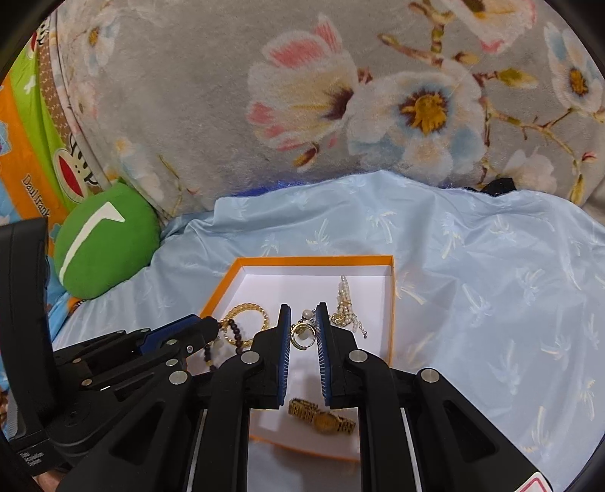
Can you tell how far the point at (x=344, y=80) is from the camera? Use a full sentence.
From where the picture was taken, the point at (x=344, y=80) is about 23.9 centimetres away.

Can you tell how far the point at (x=289, y=420) is from the camera? Use a full sentence.
From where the picture was taken, the point at (x=289, y=420) is about 16.2 centimetres away.

Can you tell how far the point at (x=191, y=97) is from the camera? Use a full sentence.
From where the picture was taken, the point at (x=191, y=97) is about 28.5 centimetres away.

Can you tell how far the point at (x=232, y=269) is from the camera? Use a full sentence.
From where the picture was taken, the point at (x=232, y=269) is about 30.6 centimetres away.

Can you tell how far the point at (x=345, y=391) is from the camera? Use a full sentence.
From where the picture was taken, the point at (x=345, y=391) is about 6.3 centimetres away.

Can you tell how far the point at (x=437, y=339) is from the camera? Use a full sentence.
From where the picture was taken, the point at (x=437, y=339) is about 17.5 centimetres away.

Estimate how far from the lens the point at (x=490, y=344) is. Use a full sentence.
In camera coordinates, the point at (x=490, y=344) has a depth of 15.6 centimetres.

How distant is the point at (x=490, y=344) from the point at (x=289, y=420)? Use a full sentence.
The point at (x=289, y=420) and the point at (x=490, y=344) are 19.6 centimetres apart.

